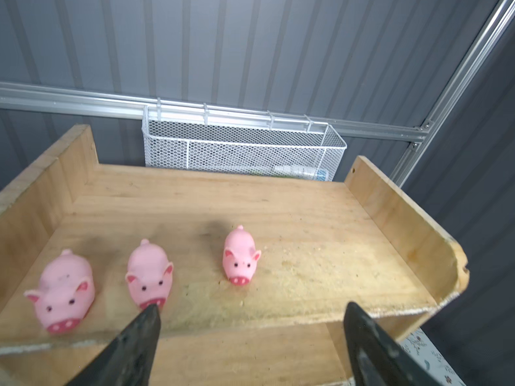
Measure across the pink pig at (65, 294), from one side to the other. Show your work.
Real size ~ 3.8 cm
Edges: (41, 274), (87, 312)
Size in the image = sqrt((87 - 41)**2 + (312 - 274)**2) = 60 px
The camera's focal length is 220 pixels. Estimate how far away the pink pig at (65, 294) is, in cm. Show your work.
Distance from the camera = focal length * real size / size in the image = 220 * 3.8 / 60 = 13.9 cm
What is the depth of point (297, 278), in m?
0.22
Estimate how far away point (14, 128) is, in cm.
37.4
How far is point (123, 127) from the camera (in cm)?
42.5
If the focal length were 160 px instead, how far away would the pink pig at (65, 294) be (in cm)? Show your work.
Distance from the camera = focal length * real size / size in the image = 160 * 3.8 / 60 = 10.1 cm
